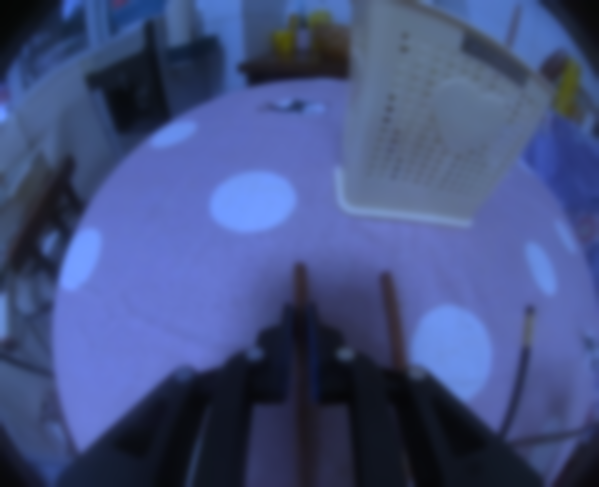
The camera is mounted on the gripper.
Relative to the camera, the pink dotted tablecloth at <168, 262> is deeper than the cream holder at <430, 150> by 29 mm.
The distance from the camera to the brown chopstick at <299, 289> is 138 mm.
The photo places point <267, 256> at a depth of 152 mm.
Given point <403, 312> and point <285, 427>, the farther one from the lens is point <403, 312>.
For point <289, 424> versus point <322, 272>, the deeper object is point <322, 272>.
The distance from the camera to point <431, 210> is 163 mm.
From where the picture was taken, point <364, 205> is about 167 mm away.
